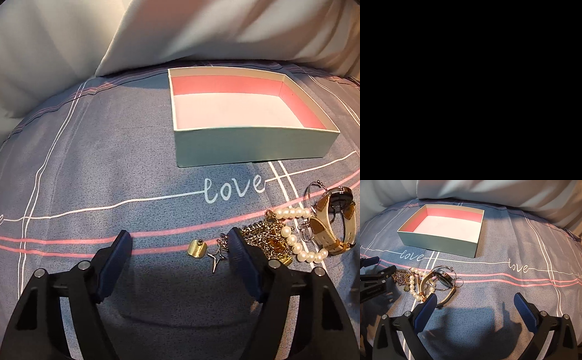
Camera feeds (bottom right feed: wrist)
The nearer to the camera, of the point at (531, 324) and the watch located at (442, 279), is the point at (531, 324).
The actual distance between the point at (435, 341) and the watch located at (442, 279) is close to 10 cm.
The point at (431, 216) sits 27 cm from the camera.
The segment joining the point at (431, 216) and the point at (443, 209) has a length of 6 cm.
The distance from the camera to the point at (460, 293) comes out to 16 cm.
